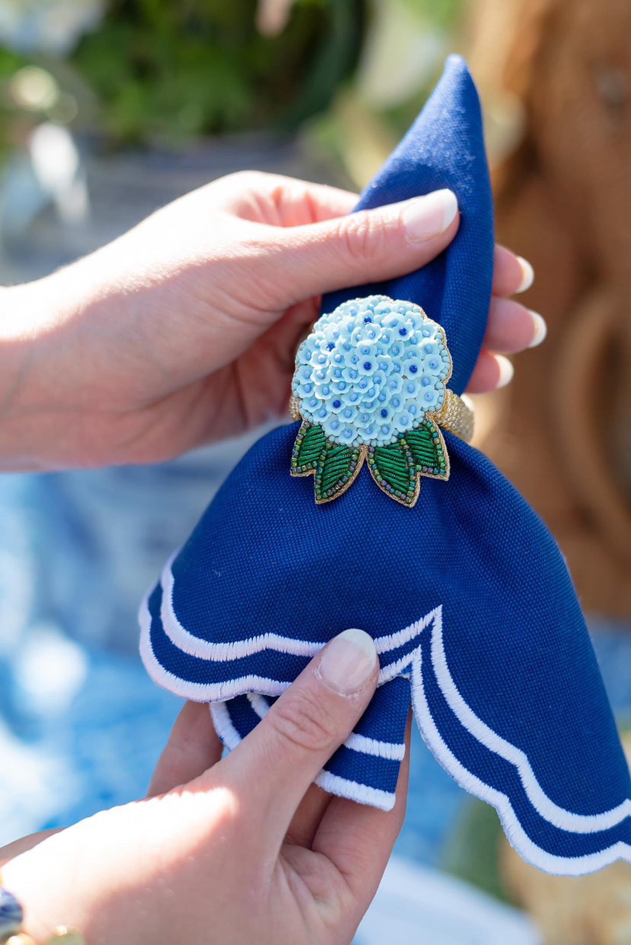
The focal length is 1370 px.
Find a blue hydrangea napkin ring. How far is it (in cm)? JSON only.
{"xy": [375, 399], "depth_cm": 37.7}
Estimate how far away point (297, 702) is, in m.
0.361
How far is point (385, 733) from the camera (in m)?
0.368
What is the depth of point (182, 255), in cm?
43.6
